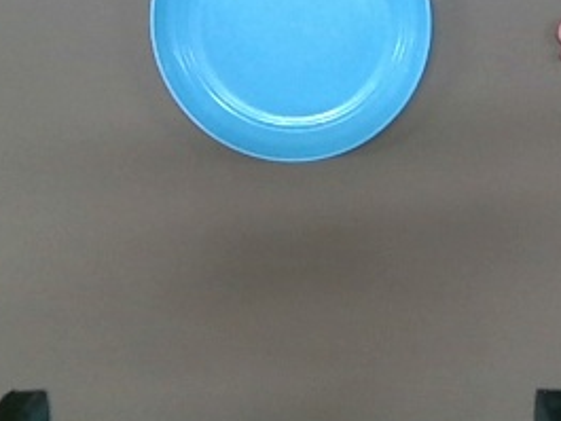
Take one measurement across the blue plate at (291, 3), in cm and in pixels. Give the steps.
Physical size ≈ 19.7 cm
Opposite edges: (151, 21), (430, 21)
Size in the image = 430 - 151 = 279 px
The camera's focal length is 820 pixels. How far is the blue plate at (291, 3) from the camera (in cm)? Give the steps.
Depth = focal length * physical size / size in the image = 820 * 19.7 / 279 = 57.9 cm
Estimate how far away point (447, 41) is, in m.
0.604
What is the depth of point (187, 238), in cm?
63.1
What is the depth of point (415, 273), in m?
0.636
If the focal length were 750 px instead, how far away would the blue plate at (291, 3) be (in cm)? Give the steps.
Depth = focal length * physical size / size in the image = 750 * 19.7 / 279 = 53.0 cm
